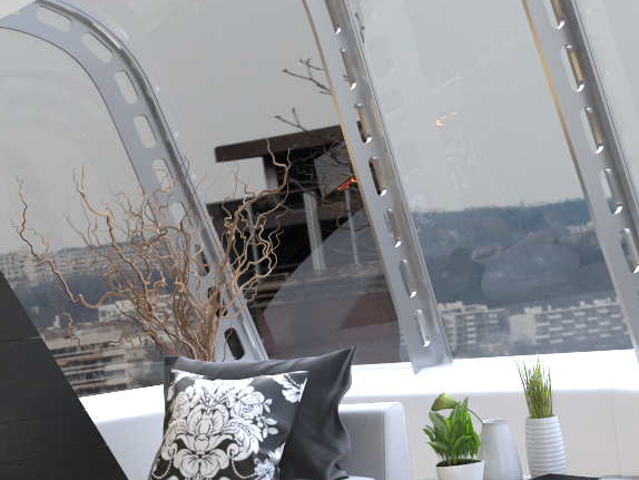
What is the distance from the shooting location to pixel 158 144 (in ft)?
20.7

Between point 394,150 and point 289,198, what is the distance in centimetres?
81

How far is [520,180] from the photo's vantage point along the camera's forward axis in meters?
5.10

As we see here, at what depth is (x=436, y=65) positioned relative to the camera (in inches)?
203

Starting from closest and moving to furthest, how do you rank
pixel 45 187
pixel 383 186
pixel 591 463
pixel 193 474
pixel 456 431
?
1. pixel 456 431
2. pixel 193 474
3. pixel 591 463
4. pixel 383 186
5. pixel 45 187

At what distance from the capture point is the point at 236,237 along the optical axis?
629cm

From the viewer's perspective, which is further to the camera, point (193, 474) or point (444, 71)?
point (444, 71)

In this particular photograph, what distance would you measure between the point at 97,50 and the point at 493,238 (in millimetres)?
2750

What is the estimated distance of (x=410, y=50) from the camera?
205 inches

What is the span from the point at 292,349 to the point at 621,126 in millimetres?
2581

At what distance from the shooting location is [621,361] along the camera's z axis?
481cm

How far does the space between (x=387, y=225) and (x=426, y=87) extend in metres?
0.83

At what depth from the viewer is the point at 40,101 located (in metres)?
5.95

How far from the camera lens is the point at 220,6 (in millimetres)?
5701

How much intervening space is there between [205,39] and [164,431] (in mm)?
2648

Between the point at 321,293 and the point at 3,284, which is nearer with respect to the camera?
the point at 3,284

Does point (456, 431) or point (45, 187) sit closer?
point (456, 431)

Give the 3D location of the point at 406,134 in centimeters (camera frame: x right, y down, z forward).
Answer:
(46, -56, 537)

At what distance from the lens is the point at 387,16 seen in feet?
17.1

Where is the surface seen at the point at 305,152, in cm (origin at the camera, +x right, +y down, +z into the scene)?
(-8, -51, 578)

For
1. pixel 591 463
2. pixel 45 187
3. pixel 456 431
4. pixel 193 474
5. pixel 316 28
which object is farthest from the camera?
pixel 45 187

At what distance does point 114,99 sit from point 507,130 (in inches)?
99.3

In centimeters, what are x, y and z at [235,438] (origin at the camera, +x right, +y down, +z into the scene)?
(-34, 79, 390)
